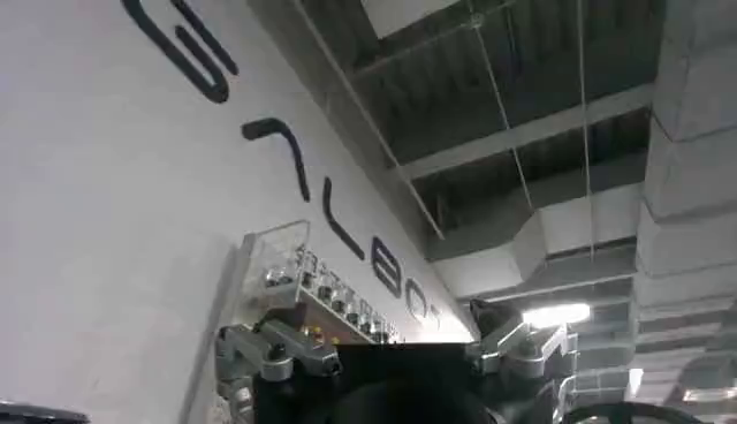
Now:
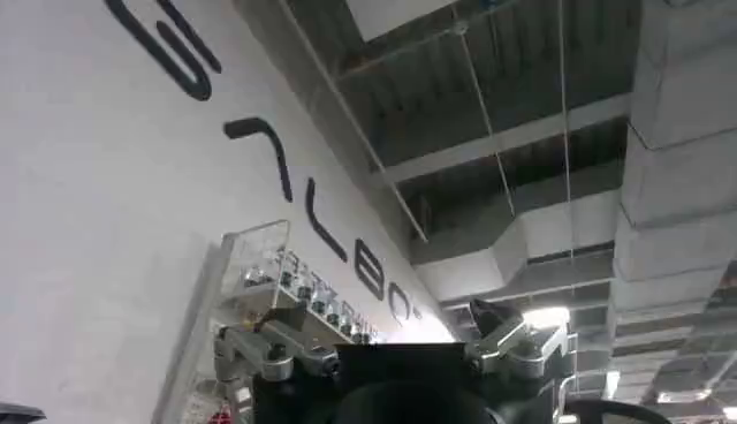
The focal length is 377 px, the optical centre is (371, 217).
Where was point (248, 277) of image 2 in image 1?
[268, 277]
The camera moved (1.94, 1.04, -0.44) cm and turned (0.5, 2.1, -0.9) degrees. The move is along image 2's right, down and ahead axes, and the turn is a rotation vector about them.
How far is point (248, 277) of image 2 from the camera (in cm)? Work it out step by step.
Match in image 1: (268, 277)
Lens distortion: small
Corrected for the turn = (268, 277) rotated by (-0.5, -2.1, 0.9) degrees = (252, 279)
Parallax in x = 252 − 248 = 4 px, too small to triangulate
Depth ≈ 147.9 cm
